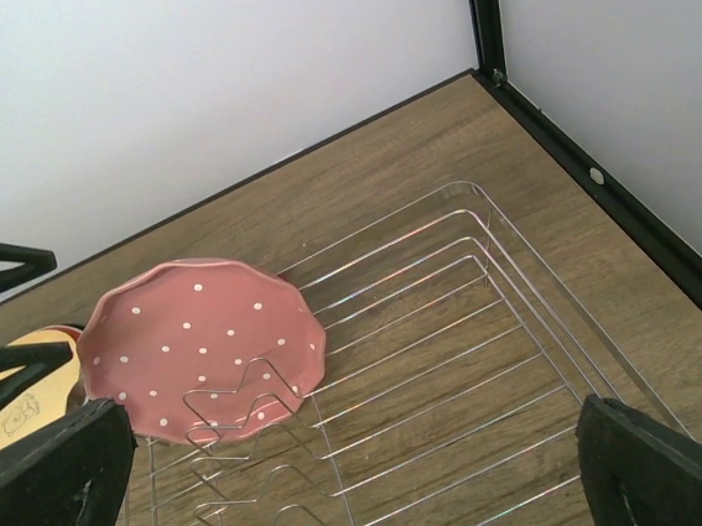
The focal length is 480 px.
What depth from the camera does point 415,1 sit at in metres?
0.626

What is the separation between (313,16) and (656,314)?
1.665ft

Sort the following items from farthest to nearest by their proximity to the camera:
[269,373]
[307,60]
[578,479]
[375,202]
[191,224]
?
[191,224] → [307,60] → [375,202] → [269,373] → [578,479]

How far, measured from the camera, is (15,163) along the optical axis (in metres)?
0.623

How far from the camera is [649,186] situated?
0.481 metres

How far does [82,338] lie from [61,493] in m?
0.321

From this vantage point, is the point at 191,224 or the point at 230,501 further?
the point at 191,224

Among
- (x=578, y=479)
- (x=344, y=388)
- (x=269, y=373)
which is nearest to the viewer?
(x=578, y=479)

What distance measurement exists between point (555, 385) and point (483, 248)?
0.155 m

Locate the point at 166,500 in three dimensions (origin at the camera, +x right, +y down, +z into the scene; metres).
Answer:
(-0.174, 0.224, 0.454)

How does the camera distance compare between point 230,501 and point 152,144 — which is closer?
point 230,501

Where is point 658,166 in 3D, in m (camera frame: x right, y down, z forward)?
(0.291, -0.092, 0.455)

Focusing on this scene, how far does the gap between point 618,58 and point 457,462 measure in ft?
1.276

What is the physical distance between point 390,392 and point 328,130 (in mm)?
433

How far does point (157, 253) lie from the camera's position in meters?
0.681

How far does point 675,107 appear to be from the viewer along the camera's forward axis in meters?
0.398

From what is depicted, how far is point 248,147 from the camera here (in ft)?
2.321

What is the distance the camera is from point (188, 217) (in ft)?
2.320

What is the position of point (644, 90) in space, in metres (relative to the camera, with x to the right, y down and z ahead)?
(0.262, -0.153, 0.426)

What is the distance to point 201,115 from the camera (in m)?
0.651

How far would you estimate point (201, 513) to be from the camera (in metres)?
0.436

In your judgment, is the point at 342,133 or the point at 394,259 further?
the point at 342,133

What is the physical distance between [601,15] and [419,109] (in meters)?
0.267
